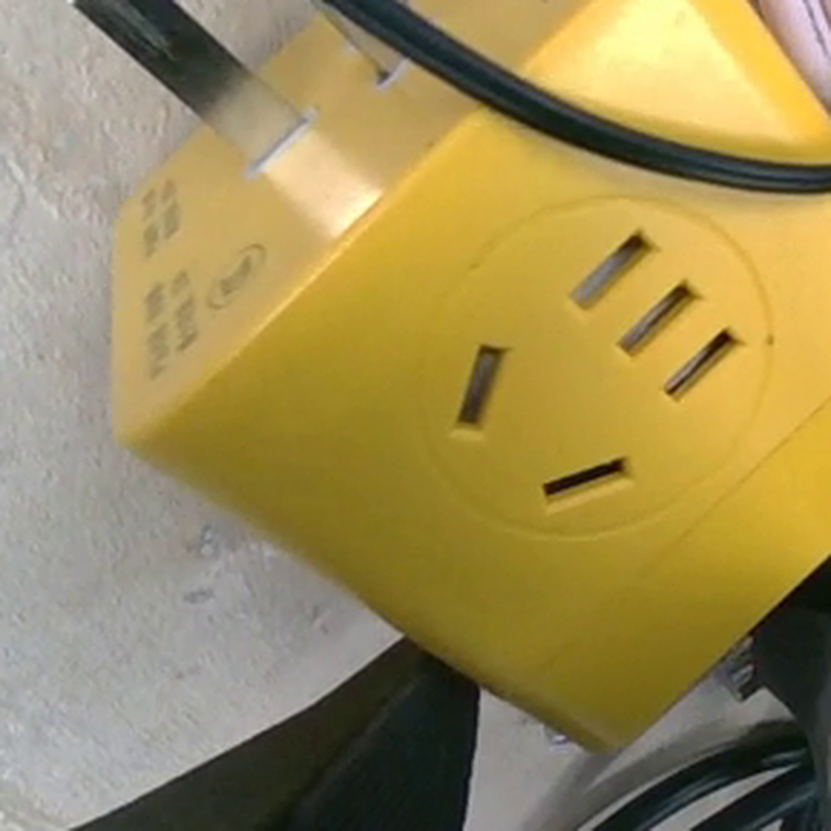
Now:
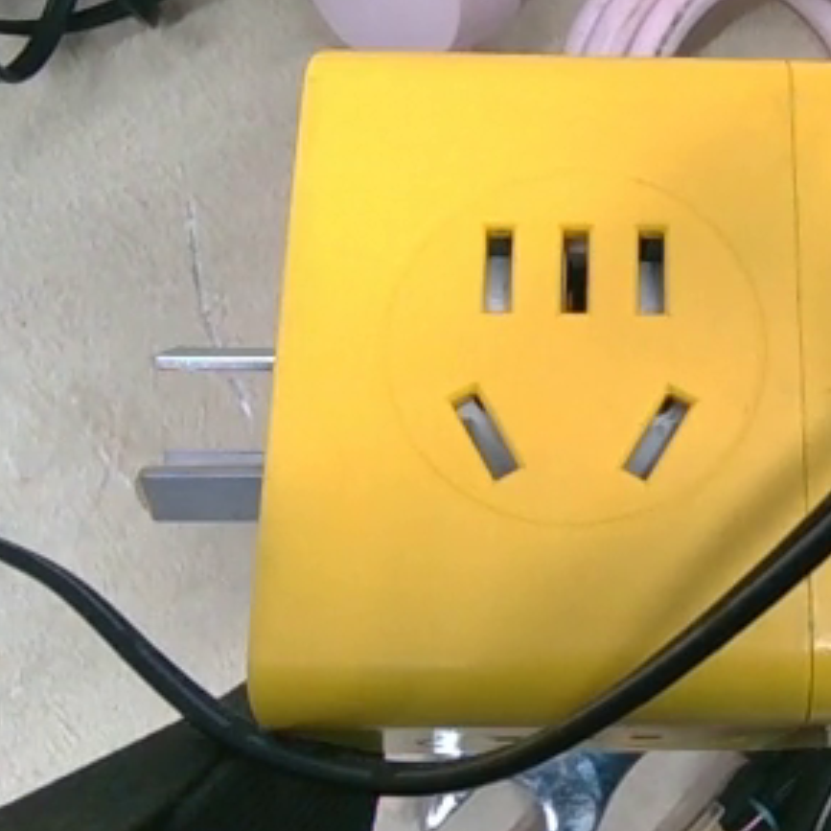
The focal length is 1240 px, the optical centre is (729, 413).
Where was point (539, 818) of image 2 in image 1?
hidden
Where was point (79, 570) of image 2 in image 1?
out of view
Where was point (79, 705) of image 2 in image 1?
out of view
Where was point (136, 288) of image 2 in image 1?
out of view
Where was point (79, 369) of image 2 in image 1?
out of view
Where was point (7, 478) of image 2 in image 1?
out of view
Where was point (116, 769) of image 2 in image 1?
on the gripper
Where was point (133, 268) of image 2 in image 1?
out of view
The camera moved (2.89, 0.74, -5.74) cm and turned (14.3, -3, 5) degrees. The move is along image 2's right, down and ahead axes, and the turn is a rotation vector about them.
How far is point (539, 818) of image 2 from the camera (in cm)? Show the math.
In image 1: hidden, so can't triangulate
Estimated depth ≈ 23.2 cm
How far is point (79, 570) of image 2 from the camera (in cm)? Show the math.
In image 1: out of view, so can't triangulate
Estimated depth ≈ 19.5 cm
